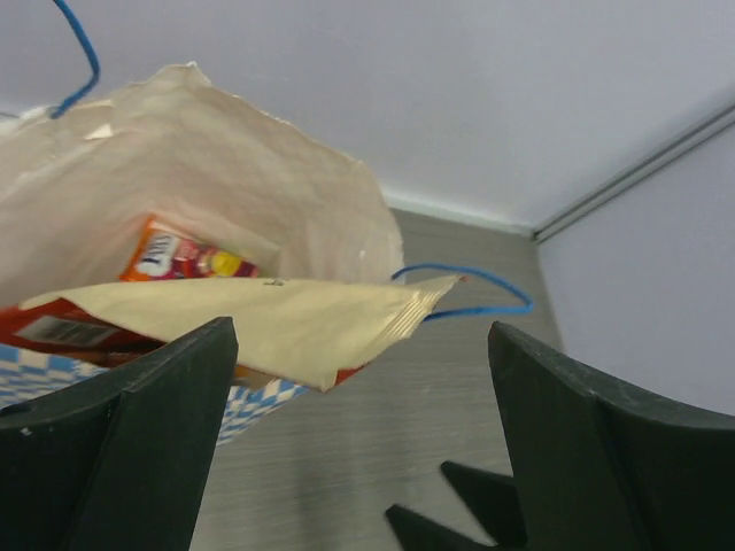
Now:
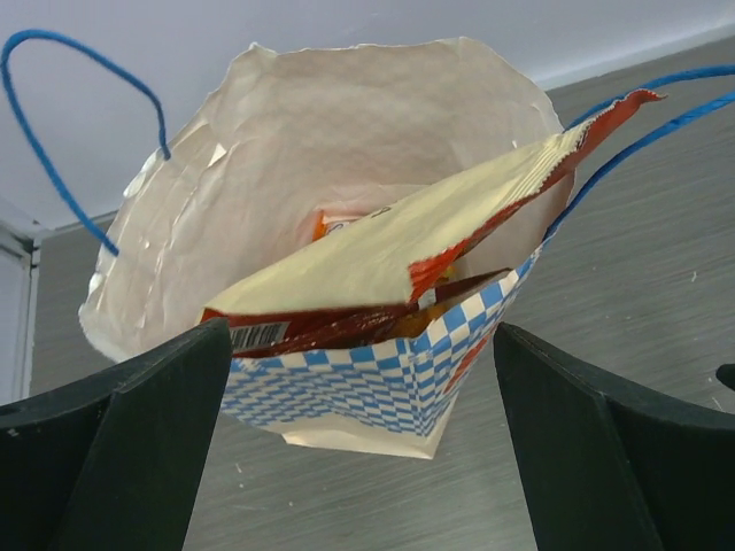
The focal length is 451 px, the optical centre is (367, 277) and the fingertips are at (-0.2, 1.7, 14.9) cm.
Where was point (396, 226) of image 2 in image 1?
[293, 308]
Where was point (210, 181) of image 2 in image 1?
[77, 152]
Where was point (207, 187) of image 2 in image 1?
[70, 156]
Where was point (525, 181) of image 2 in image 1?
[400, 323]
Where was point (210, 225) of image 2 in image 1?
[51, 192]
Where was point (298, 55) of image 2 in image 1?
[229, 97]
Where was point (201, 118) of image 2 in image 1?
[109, 98]
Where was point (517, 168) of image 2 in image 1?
[392, 305]
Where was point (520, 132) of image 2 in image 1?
[370, 247]
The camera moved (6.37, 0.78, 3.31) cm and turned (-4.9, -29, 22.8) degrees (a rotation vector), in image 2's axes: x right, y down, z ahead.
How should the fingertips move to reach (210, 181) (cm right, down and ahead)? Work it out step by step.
Match in image 1: (77, 152)
Lens distortion: small
With the camera's turn undone = (77, 152) rotated by (4.9, 29, -22.8) degrees = (303, 199)
Shift in x = 303 - 210 = 93 px
Pixels from centre = 303 - 367 = -64 px
Depth = (focal length * move right - pixels from centre * move ahead) / shift = (451 * 6.37 - (-64) * 3.31) / 93 = (2872.87 - (-211.84)) / 93 = 3084.71 / 93 = 33.2 cm
Right of the camera = (x - centre x) * depth / focal length = (210 - 367) * 33.2 / 451 = -11.6 cm
Down from the camera = (y - centre y) * depth / focal length = (181 - 277) * 33.2 / 451 = -7.1 cm
From the fingertips = (right, down, depth) - fingertips = (-11.6, -7.1, 33.2) - (-0.2, 1.7, 14.9) = (-11.4, -8.8, 18.3) cm
If I closed now, would that point be between the fingertips? no
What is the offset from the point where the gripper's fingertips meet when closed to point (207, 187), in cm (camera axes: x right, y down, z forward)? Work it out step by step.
Match in image 1: (70, 156)
Lens distortion: small
With the camera's turn undone = (70, 156) rotated by (4.9, 29, -22.8) degrees = (300, 204)
Shift in x = 300 - 207 = 93 px
Pixels from centre = 300 - 367 = -67 px
Depth = (focal length * move right - pixels from centre * move ahead) / shift = (451 * 6.37 - (-67) * 3.31) / 93 = (2872.87 - (-221.77)) / 93 = 3094.64 / 93 = 33.3 cm
Right of the camera = (x - centre x) * depth / focal length = (207 - 367) * 33.3 / 451 = -11.8 cm
Down from the camera = (y - centre y) * depth / focal length = (187 - 277) * 33.3 / 451 = -6.6 cm
From the fingertips = (right, down, depth) - fingertips = (-11.8, -6.6, 33.3) - (-0.2, 1.7, 14.9) = (-11.6, -8.3, 18.4) cm
If I closed now, would that point be between the fingertips? no
